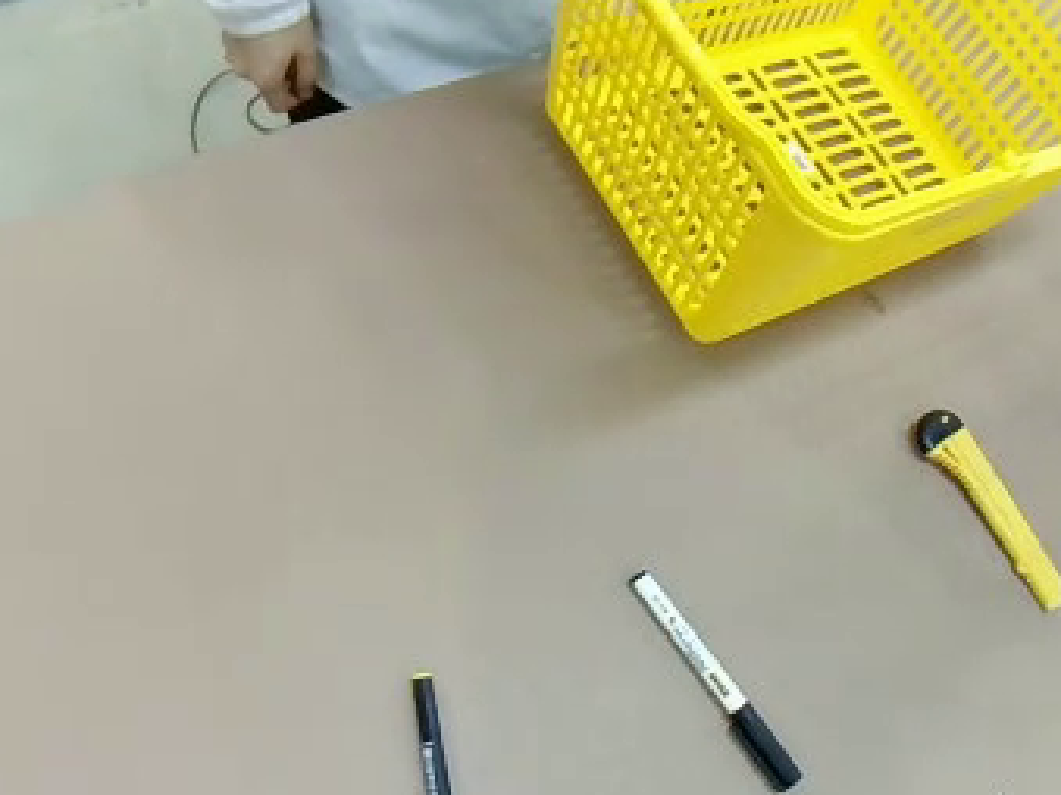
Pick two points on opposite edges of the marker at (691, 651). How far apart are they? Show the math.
Physical span ~ 13.7 cm
Edges: (635, 575), (791, 786)
Span in pixels = sqrt((791 - 635)**2 + (786 - 575)**2) = 262 px
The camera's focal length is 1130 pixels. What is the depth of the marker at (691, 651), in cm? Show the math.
Depth = focal length * physical span / span in pixels = 1130 * 13.7 / 262 = 59.1 cm
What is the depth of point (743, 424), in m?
0.65
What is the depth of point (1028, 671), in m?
0.65
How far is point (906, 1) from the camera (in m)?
0.74
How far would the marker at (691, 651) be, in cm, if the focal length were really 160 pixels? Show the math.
Depth = focal length * physical span / span in pixels = 160 * 13.7 / 262 = 8.4 cm
